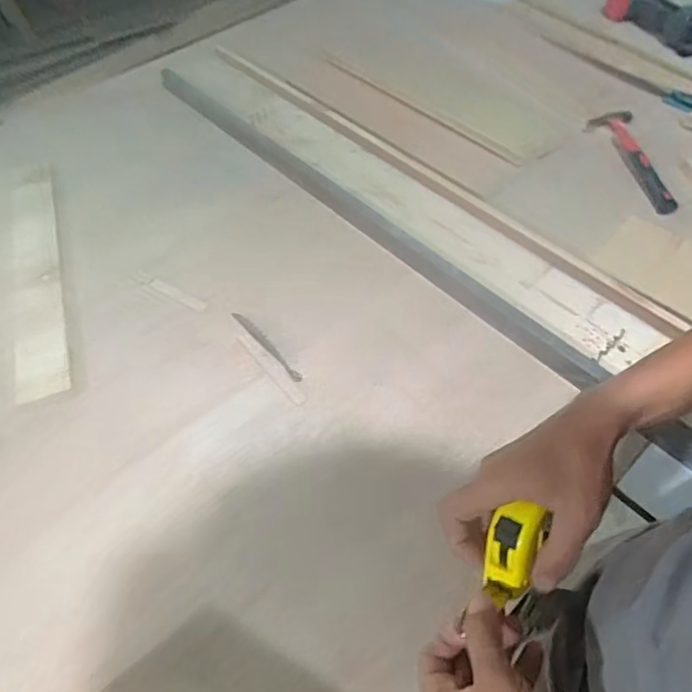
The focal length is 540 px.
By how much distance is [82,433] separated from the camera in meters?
0.683

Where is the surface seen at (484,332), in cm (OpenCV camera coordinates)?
(18.7, -1.9, 72.0)

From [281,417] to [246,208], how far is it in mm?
450

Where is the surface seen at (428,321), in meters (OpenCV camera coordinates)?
(0.117, -0.036, 0.754)

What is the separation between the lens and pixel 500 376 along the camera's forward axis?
686 millimetres

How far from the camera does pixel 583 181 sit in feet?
2.888

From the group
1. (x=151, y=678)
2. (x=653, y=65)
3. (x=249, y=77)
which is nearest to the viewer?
(x=151, y=678)

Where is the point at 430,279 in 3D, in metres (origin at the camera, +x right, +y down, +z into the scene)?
(0.127, -0.102, 0.801)

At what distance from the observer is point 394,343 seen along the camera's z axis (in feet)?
2.420

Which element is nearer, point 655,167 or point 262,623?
point 262,623

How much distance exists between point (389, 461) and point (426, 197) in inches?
18.32

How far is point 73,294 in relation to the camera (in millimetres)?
820

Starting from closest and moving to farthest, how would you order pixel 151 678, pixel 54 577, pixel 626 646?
pixel 626 646, pixel 151 678, pixel 54 577

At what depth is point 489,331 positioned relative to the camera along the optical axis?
0.718 meters

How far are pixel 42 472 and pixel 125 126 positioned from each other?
768mm

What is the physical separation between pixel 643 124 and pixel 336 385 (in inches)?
29.59

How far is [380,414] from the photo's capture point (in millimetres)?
676

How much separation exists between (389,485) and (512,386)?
19.8 cm

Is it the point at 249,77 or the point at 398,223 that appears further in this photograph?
the point at 249,77

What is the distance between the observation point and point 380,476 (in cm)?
64.1

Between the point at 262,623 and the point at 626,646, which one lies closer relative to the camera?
the point at 626,646

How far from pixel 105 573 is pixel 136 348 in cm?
29.7

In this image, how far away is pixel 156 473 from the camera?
65.1 centimetres
